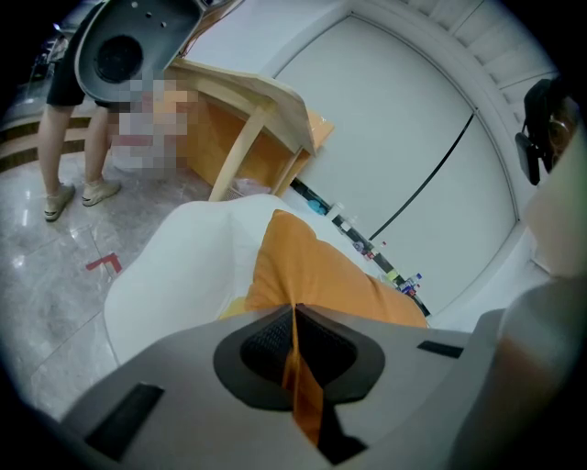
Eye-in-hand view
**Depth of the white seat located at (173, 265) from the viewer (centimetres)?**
About 23.2 centimetres.

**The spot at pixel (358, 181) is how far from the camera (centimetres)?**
About 109.5 centimetres.

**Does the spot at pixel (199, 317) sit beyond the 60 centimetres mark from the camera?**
No.

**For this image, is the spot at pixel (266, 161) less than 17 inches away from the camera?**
No.

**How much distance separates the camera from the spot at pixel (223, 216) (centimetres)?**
About 34.9 centimetres.

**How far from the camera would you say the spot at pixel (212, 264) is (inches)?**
About 12.0 inches.

